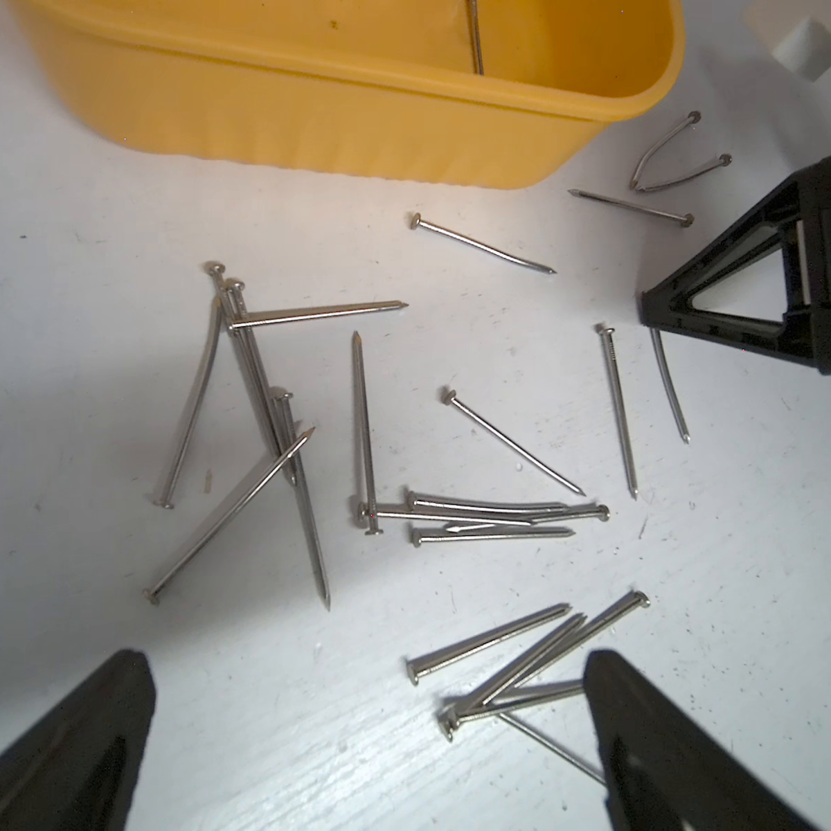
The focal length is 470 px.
What left-right shift would put the TCP in line with the shallow yellow plastic storage box at (317, 84)?
Answer:
Left: 1.7 centimetres
How far in the gripper's pointing direction does the shallow yellow plastic storage box at (317, 84) lie beyond the fingertips?
Answer:
About 10.6 centimetres
Before approaching the nail at (413, 223), how far must I move horizontally and vertically to be lined up?
Answer:
Right: 1.8 centimetres; up: 6.3 centimetres
What's the depth to the nail at (413, 223)?
Answer:
About 20.3 centimetres
